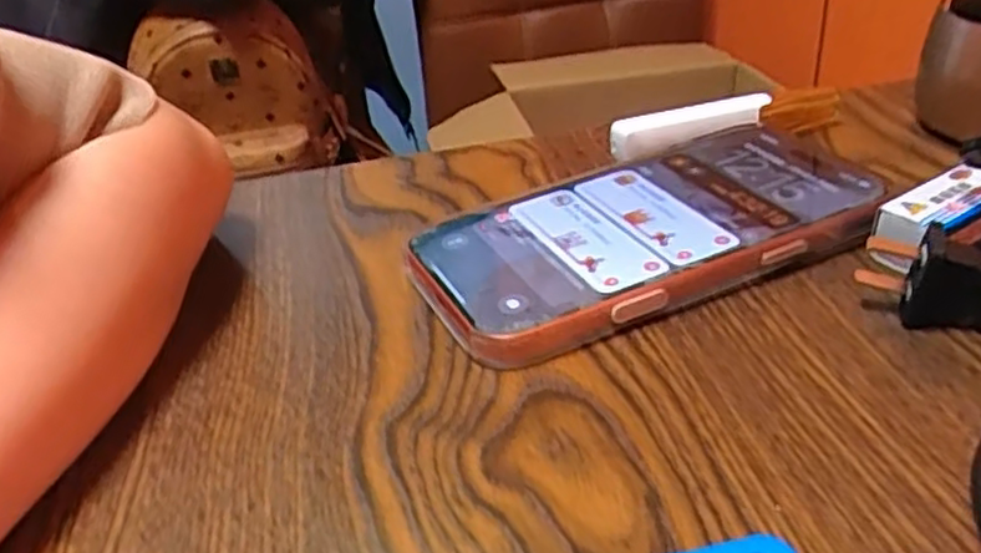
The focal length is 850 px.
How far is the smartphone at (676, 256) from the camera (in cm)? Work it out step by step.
Edge pixels: (437, 316), (868, 173)
True span across the line of sight ~ 16.0 cm
Apparent span = sqrt((868 - 437)**2 + (316 - 173)**2) = 454 px
Depth = focal length * true span / apparent span = 850 * 16.0 / 454 = 30.0 cm
